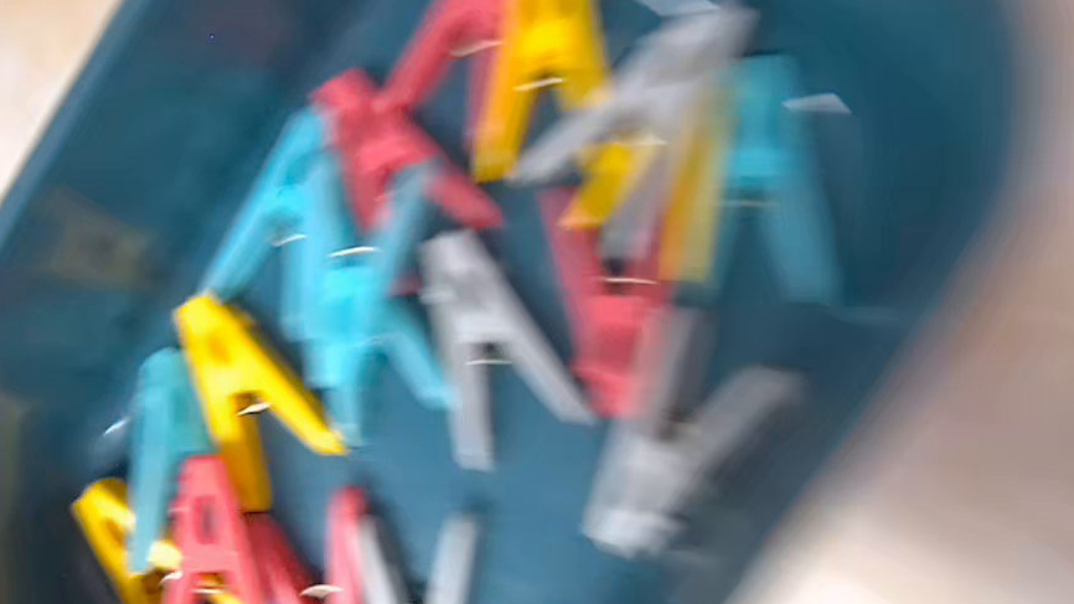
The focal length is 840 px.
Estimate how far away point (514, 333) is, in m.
0.215
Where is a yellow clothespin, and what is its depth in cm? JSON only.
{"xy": [244, 380], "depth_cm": 22.7}
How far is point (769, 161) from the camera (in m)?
0.206
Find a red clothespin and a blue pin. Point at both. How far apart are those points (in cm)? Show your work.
Red clothespin: at (609, 303), depth ~ 20.9 cm
Blue pin: at (170, 427), depth ~ 22.9 cm
Gap across the image ~ 11.9 cm
Depth gap = 22.9 - 20.9 = 2.0 cm
Distance = sqrt(gap across the image**2 + depth gap**2) = sqrt(11.9**2 + 2.0**2) = 12.1 cm
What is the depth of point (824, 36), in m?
0.206
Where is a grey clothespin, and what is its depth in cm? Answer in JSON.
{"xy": [484, 329], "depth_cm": 21.6}
